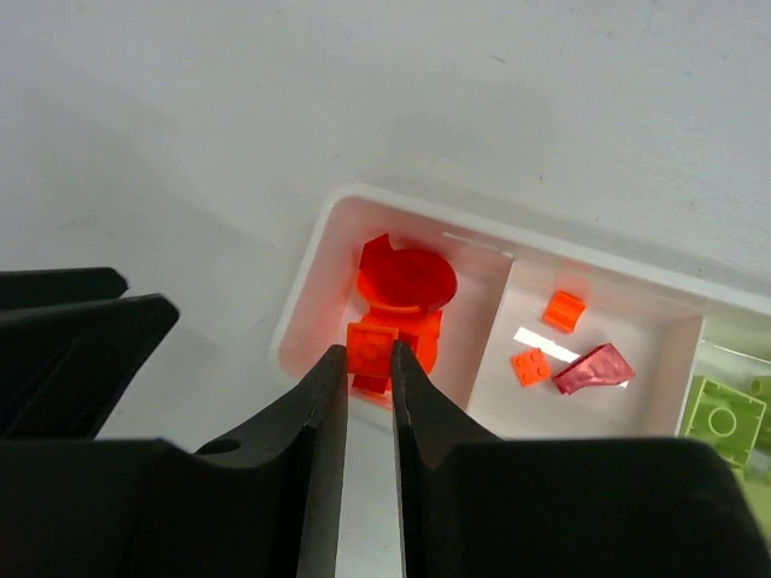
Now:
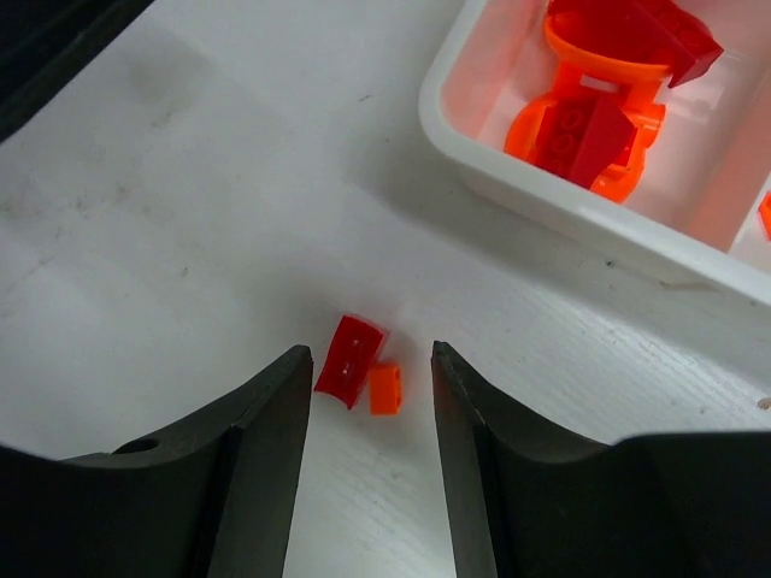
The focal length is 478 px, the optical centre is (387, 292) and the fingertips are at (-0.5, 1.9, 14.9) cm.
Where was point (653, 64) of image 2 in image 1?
[412, 306]
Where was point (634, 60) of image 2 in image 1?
[403, 302]
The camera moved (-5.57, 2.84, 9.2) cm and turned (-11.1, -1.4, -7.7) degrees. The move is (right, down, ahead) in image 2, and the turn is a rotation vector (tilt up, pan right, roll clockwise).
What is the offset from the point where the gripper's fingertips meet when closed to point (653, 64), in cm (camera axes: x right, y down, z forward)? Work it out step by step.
Same point in image 1: (412, 306)
Lens distortion: small
With the camera's turn undone = (412, 306) rotated by (11.1, 1.4, 7.7) degrees = (428, 217)
Parallax in x = 428 - 653 = -225 px
Pixels from centre = 428 - 387 = 41 px
Depth = (focal length * move right - pixels from centre * move ahead) / parallax = (478 * (-5.57) - 41 * 9.2) / (-225) = (-2662.46 - 377.2) / (-225) = -3039.66 / (-225) = 13.5 cm
Right of the camera = (x - centre x) * depth / focal length = (653 - 387) * 13.5 / 478 = 7.5 cm
Down from the camera = (y - centre y) * depth / focal length = (64 - 292) * 13.5 / 478 = -6.4 cm
From the fingertips = (right, down, depth) - fingertips = (7.5, -6.4, 13.5) - (-0.5, 1.9, 14.9) = (8.0, -8.3, -1.4) cm
If I closed now, would that point be between the fingertips? no
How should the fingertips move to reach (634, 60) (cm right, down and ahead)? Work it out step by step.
Same point in image 1: (403, 302)
Lens distortion: small
With the camera's turn undone = (403, 302) rotated by (11.1, 1.4, 7.7) degrees = (420, 212)
Parallax in x = 420 - 634 = -214 px
Pixels from centre = 420 - 387 = 33 px
Depth = (focal length * move right - pixels from centre * move ahead) / parallax = (478 * (-5.57) - 33 * 9.2) / (-214) = (-2662.46 - 303.6) / (-214) = -2966.06 / (-214) = 13.9 cm
Right of the camera = (x - centre x) * depth / focal length = (634 - 387) * 13.9 / 478 = 7.2 cm
Down from the camera = (y - centre y) * depth / focal length = (60 - 292) * 13.9 / 478 = -6.7 cm
From the fingertips = (right, down, depth) - fingertips = (7.2, -6.7, 13.9) - (-0.5, 1.9, 14.9) = (7.7, -8.6, -1.0) cm
If I closed now, would that point be between the fingertips? no
